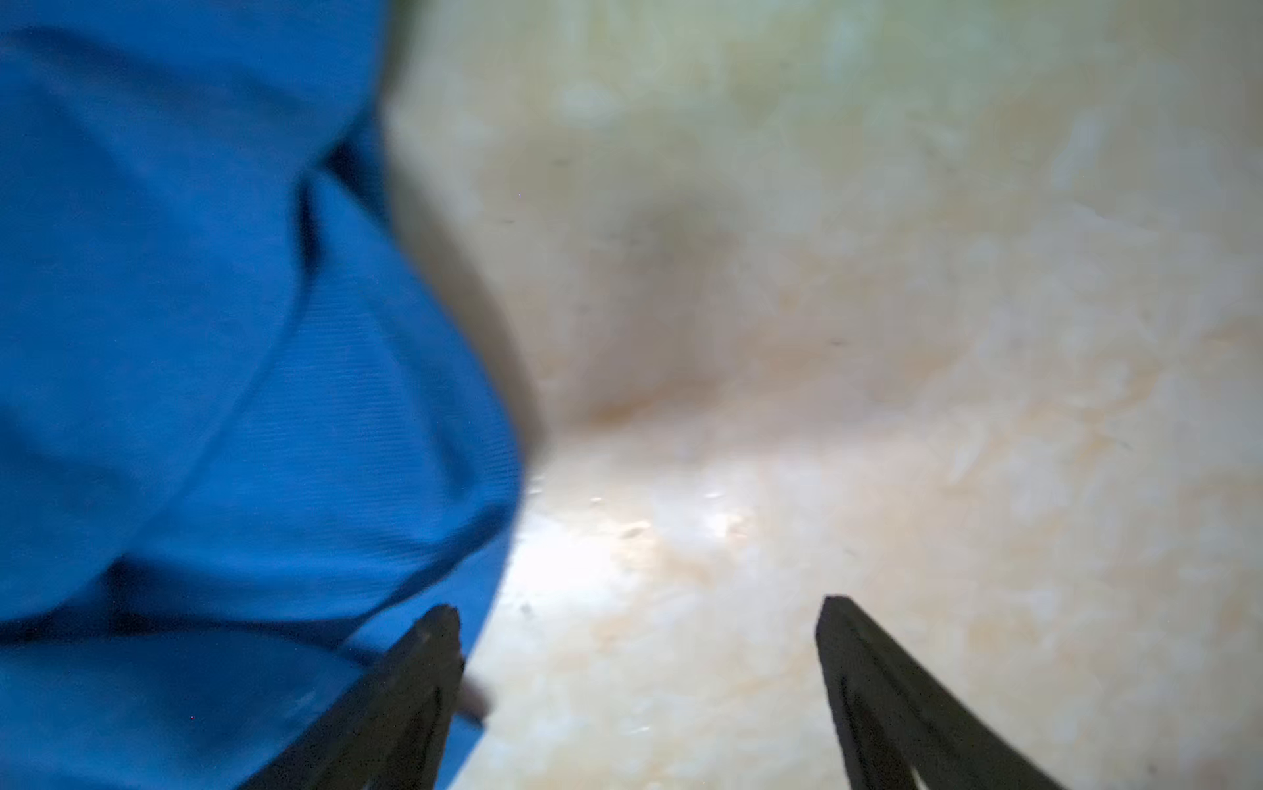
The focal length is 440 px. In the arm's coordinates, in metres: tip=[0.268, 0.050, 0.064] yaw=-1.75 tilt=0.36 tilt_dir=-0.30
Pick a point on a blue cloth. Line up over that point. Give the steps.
Blue cloth: at (205, 341)
Spot straight below the gripper: (626, 530)
Gap right in the image ≈ -0.114 m
Gap up in the image ≈ 0.060 m
Image right, in the arm's axes = (cos(yaw), sin(yaw)) = (cos(-1.75), sin(-1.75)) = (-0.178, -0.984)
Image up, in the arm's axes = (-sin(yaw), cos(yaw)) = (0.984, -0.178)
Move = gap right × image right + gap up × image up = -0.114 × (-0.178, -0.984) + 0.060 × (0.984, -0.178) = (0.079, 0.101) m
New position = tip + move = (0.268, 0.050) + (0.079, 0.101) = (0.347, 0.151) m
Distance to move = √(0.079² + 0.101²) = 0.128 m
Lined up before the move (within 0.02 m)? 0.128 ≥ 0.02, so no
